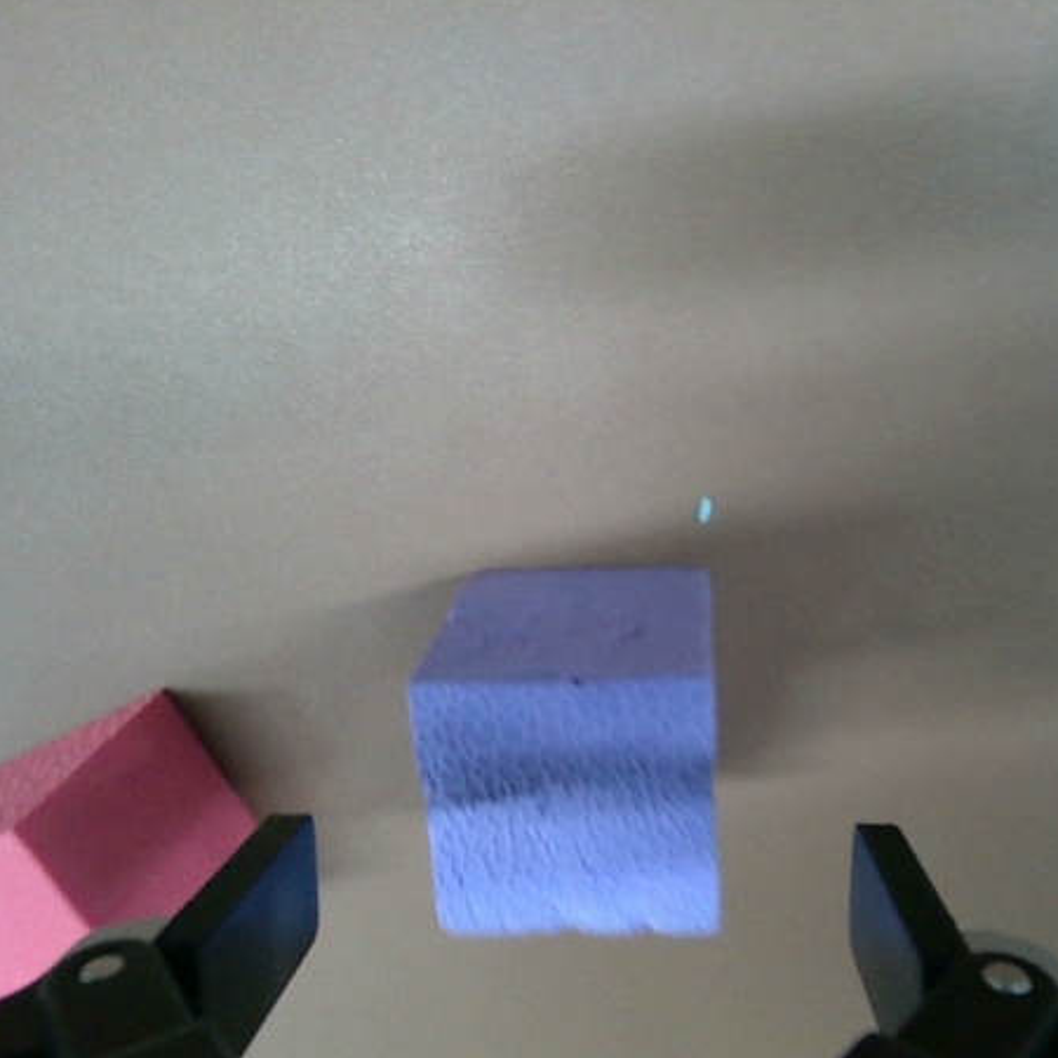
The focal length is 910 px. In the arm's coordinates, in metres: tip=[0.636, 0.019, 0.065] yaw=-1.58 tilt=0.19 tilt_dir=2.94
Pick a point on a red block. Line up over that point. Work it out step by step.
Red block: at (59, 842)
Where the gripper would land: (591, 828)
Error right in the picture: about -0.114 m
Error up in the picture: about -0.009 m
Picture right, in the arm's axes = (cos(yaw), sin(yaw)) = (cos(-1.58), sin(-1.58)) = (-0.009, -1.000)
Picture up, in the arm's axes = (-sin(yaw), cos(yaw)) = (1.000, -0.009)
Move = error right * picture right + error up * picture up = -0.114 * (-0.009, -1.000) + (-0.009) * (1.000, -0.009) = (-0.008, 0.114) m
Goal = tip + move = (0.636, 0.019) + (-0.008, 0.114) = (0.628, 0.133) m
Distance to move = sqrt((-0.008)^2 + 0.114^2) = 0.114 m
Lined up before moving (within 0.02 m)? 0.114 >= 0.02, so no
